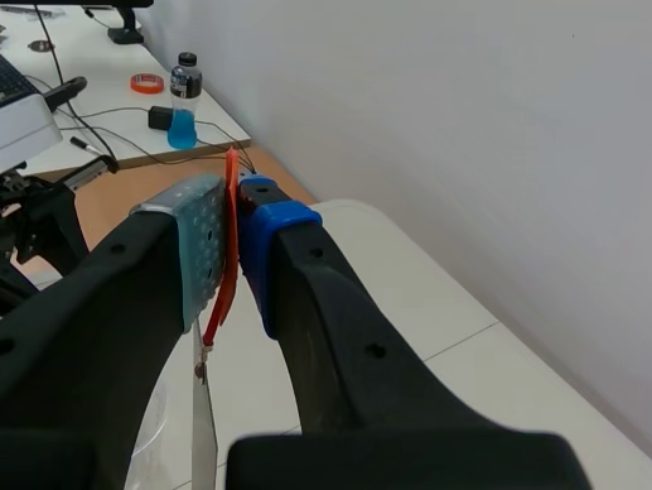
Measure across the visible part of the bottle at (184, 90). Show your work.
True size ≈ 22.6 cm
Edges: (180, 148), (188, 53)
Size in pixels = √((188 − 180)² + (148 − 53)²) = 95 px
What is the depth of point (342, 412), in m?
0.061
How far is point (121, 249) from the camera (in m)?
0.090
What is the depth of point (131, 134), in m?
1.163
